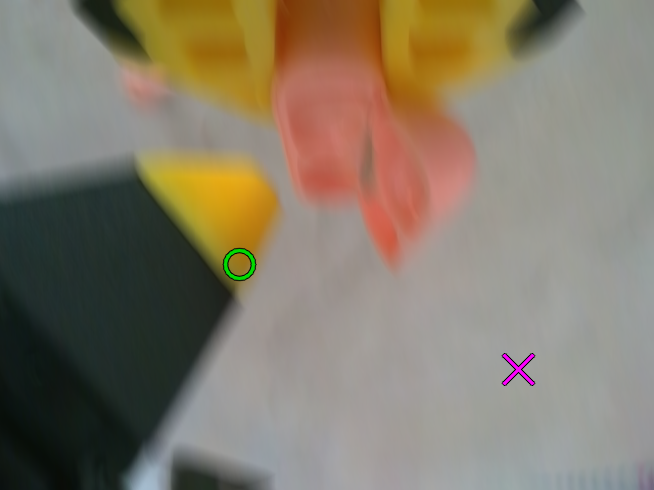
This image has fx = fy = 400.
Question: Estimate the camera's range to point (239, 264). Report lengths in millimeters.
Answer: Roughly 88 millimeters

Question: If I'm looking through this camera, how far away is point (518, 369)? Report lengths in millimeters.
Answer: Roughly 306 millimeters

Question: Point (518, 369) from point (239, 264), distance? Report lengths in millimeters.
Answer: Roughly 287 millimeters

